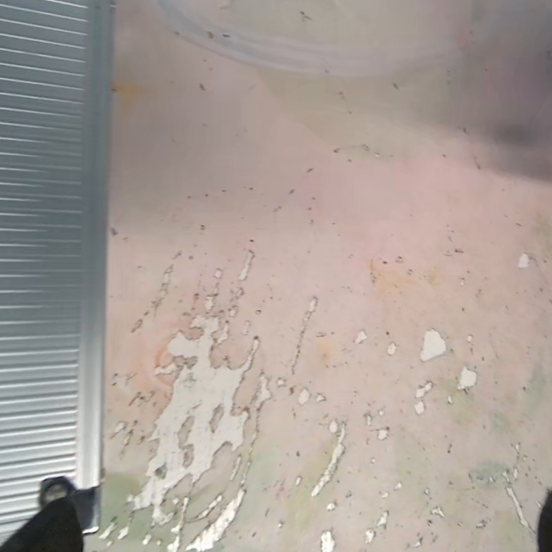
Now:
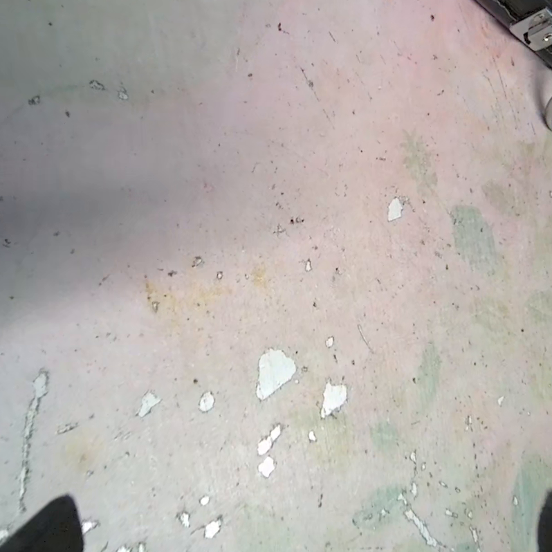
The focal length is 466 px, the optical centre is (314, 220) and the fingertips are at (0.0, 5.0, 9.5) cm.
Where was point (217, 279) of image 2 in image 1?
[409, 273]
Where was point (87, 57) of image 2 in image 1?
[363, 132]
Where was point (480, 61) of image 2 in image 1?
out of view
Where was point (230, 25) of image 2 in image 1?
[437, 125]
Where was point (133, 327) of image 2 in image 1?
[361, 288]
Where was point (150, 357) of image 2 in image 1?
[366, 309]
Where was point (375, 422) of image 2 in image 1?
[493, 409]
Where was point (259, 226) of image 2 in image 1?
[436, 248]
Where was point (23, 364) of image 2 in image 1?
[307, 290]
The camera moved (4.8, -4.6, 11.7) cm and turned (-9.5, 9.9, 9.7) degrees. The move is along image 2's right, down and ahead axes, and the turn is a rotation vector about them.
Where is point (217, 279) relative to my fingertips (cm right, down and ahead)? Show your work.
Match in image 1: (409, 273)
Lens distortion: small
Corrected for the turn = (409, 273) rotated by (9.5, -9.9, -9.7) degrees = (328, 186)
Shift in x = 328 − 217 = 111 px
Pixels from centre = 328 − 314 = 14 px
Depth = (focal length × move right − pixels from centre × move ahead) / shift = (466 × 4.8 − 14 × 11.7) / 111 = (2236.8 − 163.8) / 111 = 2073 / 111 = 18.7 cm
Right of the camera ≈ -3.9 cm
Down from the camera ≈ 2.2 cm
Offset = (right, down, depth) − fingertips = (-3.9, 2.2, 18.7) − (0.0, 5.0, 9.5) = (-3.9, -2.8, 9.2) cm
Between the fingers? no
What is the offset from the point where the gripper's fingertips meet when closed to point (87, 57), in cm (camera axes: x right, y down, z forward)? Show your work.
Match in image 1: (363, 132)
Lens distortion: small
Corrected for the turn = (363, 132) rotated by (9.5, -9.9, -9.7) degrees = (260, 48)
Shift in x = 260 − 87 = 173 px
Pixels from centre = 260 − 314 = -54 px
Depth = (focal length × move right − pixels from centre × move ahead) / shift = (466 × 4.8 − (-54) × 11.7) / 173 = (2236.8 − (-631.8)) / 173 = 2868.6 / 173 = 16.6 cm
Right of the camera ≈ -8.1 cm
Down from the camera ≈ -5.4 cm
Offset = (right, down, depth) − fingertips = (-8.1, -5.4, 16.6) − (0.0, 5.0, 9.5) = (-8.1, -10.4, 7.1) cm
Between the fingers? no
